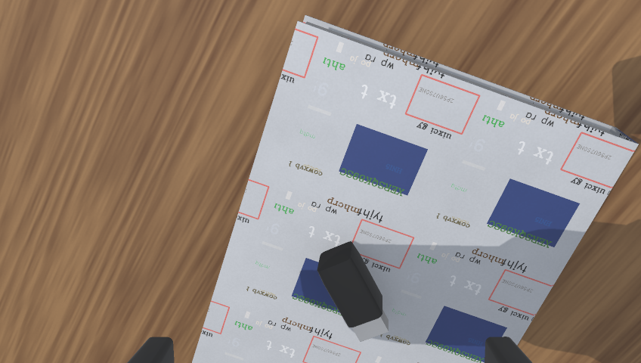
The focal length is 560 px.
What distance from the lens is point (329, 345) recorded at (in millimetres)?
242

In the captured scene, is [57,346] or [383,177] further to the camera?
[57,346]

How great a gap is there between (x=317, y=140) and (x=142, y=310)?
133mm

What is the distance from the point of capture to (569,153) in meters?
0.200

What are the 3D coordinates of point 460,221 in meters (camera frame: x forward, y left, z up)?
(0.214, -0.054, -0.015)

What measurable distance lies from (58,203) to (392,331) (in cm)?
16.1

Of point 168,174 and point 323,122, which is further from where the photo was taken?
point 168,174

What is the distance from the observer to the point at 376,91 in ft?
0.651

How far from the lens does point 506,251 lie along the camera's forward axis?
0.711ft

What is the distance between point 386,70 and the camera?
0.195m

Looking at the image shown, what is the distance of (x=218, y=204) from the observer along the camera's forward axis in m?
0.246

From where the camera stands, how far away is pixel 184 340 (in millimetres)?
277

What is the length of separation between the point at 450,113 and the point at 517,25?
0.043 m

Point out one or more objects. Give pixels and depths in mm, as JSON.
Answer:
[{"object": "book", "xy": [410, 203], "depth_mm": 213}, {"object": "plug", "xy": [353, 290], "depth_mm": 212}]

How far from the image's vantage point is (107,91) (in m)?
0.232

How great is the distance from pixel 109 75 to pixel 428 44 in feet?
0.425

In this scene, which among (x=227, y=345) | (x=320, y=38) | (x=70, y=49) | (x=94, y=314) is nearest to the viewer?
(x=320, y=38)

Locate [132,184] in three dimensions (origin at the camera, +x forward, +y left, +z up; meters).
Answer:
(0.247, 0.083, -0.002)
